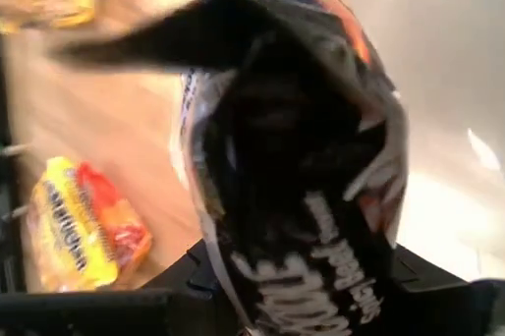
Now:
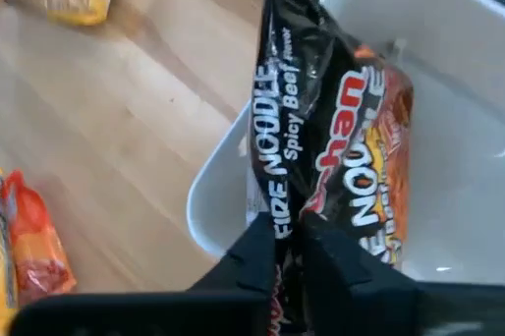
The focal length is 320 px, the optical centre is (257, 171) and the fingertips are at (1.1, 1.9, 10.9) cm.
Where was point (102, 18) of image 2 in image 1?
[94, 13]
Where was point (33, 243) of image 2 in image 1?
[112, 214]
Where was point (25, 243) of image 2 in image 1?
[106, 215]
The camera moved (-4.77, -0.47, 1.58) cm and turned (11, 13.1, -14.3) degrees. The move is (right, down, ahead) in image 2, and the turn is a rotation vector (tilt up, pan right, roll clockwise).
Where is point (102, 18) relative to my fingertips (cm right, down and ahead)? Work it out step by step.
In image 1: (94, 13)
Lens distortion: small
Without the rotation = (94, 13) rotated by (-11, -13.1, 14.3) degrees = (51, 23)
Shift in x = 51 − 102 = -51 px
Pixels from centre = 51 − 257 = -206 px
Depth = (focal length × move right − pixels from centre × move ahead) ÷ shift = (320 × (-4.77) − (-206) × 1.58) ÷ (-51) = (-1526.4 − (-325.48)) ÷ (-51) = -1200.92 ÷ (-51) = 23.5 cm
Right of the camera ≈ -11.5 cm
Down from the camera ≈ -11.4 cm
Offset = (right, down, depth) − fingertips = (-11.5, -11.4, 23.5) − (1.1, 1.9, 10.9) = (-12.6, -13.3, 12.6) cm
Between the fingers? no
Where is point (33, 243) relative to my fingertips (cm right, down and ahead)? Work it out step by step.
In image 1: (112, 214)
Lens distortion: small
Without the rotation = (112, 214) rotated by (-11, -13.1, 14.3) degrees = (-12, 235)
Shift in x = -12 − 33 = -45 px
Pixels from centre = -12 − 257 = -269 px
Depth = (focal length × move right − pixels from centre × move ahead) ÷ shift = (320 × (-4.77) − (-269) × 1.58) ÷ (-45) = (-1526.4 − (-425.02)) ÷ (-45) = -1101.38 ÷ (-45) = 24.5 cm
Right of the camera ≈ -17.4 cm
Down from the camera ≈ 5.5 cm
Offset = (right, down, depth) − fingertips = (-17.4, 5.5, 24.5) − (1.1, 1.9, 10.9) = (-18.5, 3.6, 13.6) cm
Between the fingers? no
